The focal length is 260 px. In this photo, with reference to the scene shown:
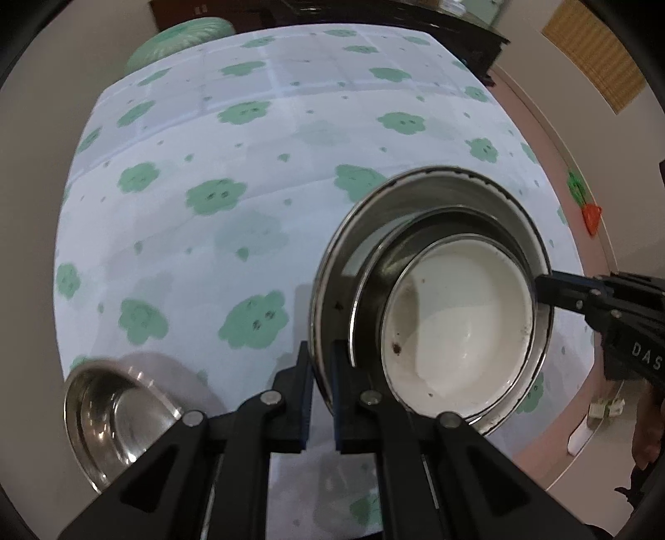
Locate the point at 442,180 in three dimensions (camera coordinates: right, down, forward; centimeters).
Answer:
(6.1, -5.4, 11.5)

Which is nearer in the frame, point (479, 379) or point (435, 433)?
point (435, 433)

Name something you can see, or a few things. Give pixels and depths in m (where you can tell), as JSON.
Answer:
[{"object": "green ribbed cushion", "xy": [182, 37]}, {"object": "outer steel bowl", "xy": [374, 216], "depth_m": 0.117}, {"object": "table", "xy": [249, 165], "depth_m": 0.240}, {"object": "separate steel bowl", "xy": [116, 411]}, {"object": "stained white bowl", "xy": [457, 324], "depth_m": 0.139}]

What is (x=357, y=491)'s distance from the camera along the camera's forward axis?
0.612ft

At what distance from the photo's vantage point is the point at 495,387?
0.123m

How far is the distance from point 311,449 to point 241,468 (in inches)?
7.12

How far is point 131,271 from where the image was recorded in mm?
210

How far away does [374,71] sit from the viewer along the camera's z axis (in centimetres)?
29.0

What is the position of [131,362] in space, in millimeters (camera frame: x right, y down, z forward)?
(-198, 80, 194)

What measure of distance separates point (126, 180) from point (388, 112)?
13.72 inches

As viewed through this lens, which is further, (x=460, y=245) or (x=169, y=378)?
(x=169, y=378)

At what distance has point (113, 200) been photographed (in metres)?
0.221

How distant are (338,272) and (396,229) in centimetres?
3.4

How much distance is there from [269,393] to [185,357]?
0.552 ft

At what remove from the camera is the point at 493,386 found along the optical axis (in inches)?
4.90

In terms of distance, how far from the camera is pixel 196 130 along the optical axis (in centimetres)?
24.5

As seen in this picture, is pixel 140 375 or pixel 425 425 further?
pixel 140 375

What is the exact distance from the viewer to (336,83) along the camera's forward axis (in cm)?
27.6
